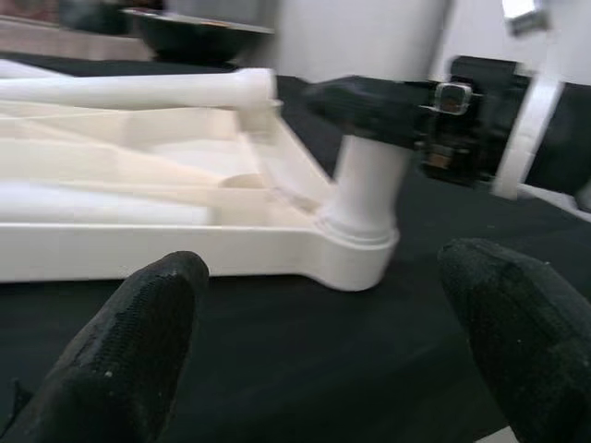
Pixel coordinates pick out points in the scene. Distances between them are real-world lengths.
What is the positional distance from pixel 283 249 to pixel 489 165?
0.429 ft

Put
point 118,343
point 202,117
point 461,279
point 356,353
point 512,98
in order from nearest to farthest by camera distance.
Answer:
point 118,343
point 461,279
point 512,98
point 356,353
point 202,117

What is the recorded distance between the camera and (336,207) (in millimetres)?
249

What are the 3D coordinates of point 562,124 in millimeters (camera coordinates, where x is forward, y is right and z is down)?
(172, 119, -44)

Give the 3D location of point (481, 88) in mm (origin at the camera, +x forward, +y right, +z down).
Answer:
(180, 86, -63)

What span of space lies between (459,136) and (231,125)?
319mm

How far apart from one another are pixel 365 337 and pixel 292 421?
0.231ft

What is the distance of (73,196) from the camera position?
0.219m

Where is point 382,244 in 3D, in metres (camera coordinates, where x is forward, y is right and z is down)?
(0.252, 0.055, 0.016)

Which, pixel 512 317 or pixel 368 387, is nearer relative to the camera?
pixel 512 317

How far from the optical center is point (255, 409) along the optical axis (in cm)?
17.7

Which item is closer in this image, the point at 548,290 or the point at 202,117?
the point at 548,290

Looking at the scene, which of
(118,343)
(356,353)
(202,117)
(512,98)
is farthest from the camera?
(202,117)

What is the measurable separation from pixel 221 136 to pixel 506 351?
40.6 cm

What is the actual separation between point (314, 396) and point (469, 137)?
152 millimetres

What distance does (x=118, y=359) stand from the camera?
0.061 meters

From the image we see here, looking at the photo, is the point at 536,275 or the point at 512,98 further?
the point at 512,98

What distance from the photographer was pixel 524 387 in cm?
6.8

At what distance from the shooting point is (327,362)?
0.687 ft

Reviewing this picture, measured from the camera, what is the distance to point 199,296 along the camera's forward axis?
0.303 feet

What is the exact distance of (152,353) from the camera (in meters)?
0.068

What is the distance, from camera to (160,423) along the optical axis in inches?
2.68

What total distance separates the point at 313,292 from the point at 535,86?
0.166 meters
